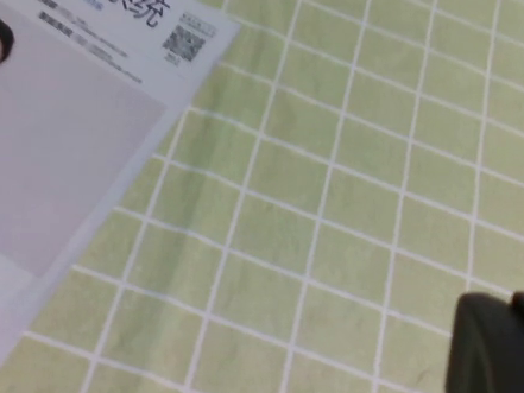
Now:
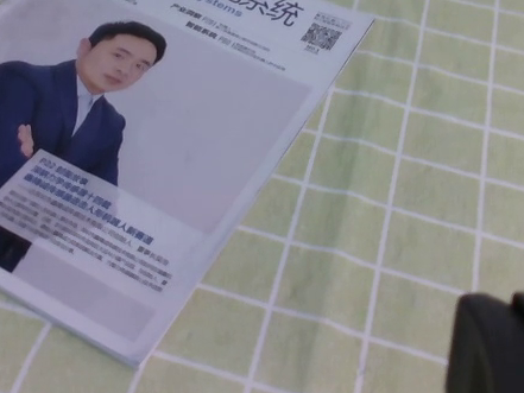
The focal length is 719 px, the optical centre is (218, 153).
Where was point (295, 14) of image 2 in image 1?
[160, 13]
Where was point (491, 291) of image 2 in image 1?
[307, 341]
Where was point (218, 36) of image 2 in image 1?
[73, 33]
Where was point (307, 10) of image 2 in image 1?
[173, 8]
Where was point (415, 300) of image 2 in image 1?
[236, 351]
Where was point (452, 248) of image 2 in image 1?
[278, 295]
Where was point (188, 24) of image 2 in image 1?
[41, 15]
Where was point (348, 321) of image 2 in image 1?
[171, 373]
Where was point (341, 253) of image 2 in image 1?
[173, 299]
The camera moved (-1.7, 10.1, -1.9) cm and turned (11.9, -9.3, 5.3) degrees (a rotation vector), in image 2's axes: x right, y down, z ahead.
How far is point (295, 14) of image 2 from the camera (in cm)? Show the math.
Same point in image 1: (160, 13)
Lens distortion: small
Without the rotation = (160, 13) rotated by (-11.9, 9.3, -5.3) degrees = (272, 165)
Shift in y = 165 - 14 = 151 px
Pixels from centre = 165 - 153 = 12 px
Depth = (focal length × move down - pixels from centre × move ahead) / shift = (719 × 10.1 - 12 × (-1.9)) / 151 = (7261.9 - (-22.8)) / 151 = 7284.7 / 151 = 48.2 cm
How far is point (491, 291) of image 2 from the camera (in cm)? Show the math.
Same point in image 1: (307, 341)
Lens distortion: small
Without the rotation = (307, 341) rotated by (-11.9, 9.3, -5.3) degrees = (469, 507)
Shift in y = 507 - 291 = 216 px
Pixels from centre = 507 - 153 = 354 px
Depth = (focal length × move down - pixels from centre × move ahead) / shift = (719 × 10.1 - 354 × (-1.9)) / 216 = (7261.9 - (-672.6)) / 216 = 7934.5 / 216 = 36.7 cm
